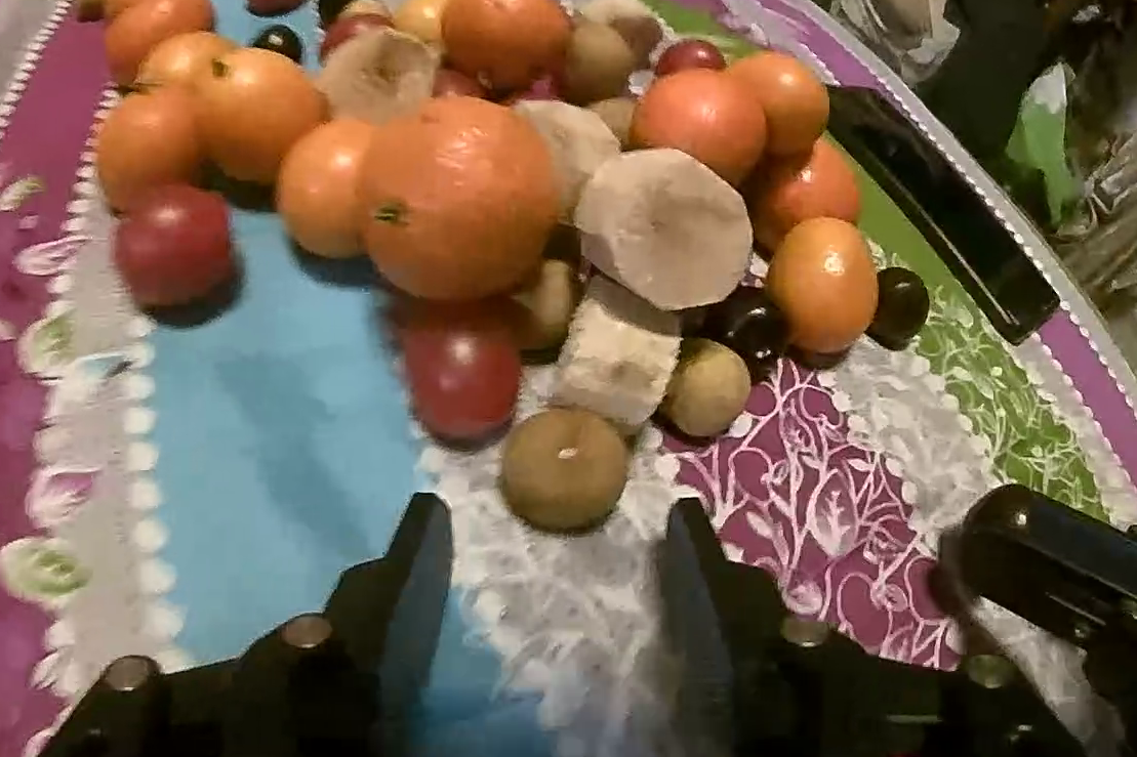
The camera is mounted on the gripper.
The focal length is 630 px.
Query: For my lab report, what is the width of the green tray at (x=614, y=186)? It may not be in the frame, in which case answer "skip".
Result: skip
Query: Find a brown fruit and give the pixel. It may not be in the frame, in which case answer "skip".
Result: (x=564, y=468)
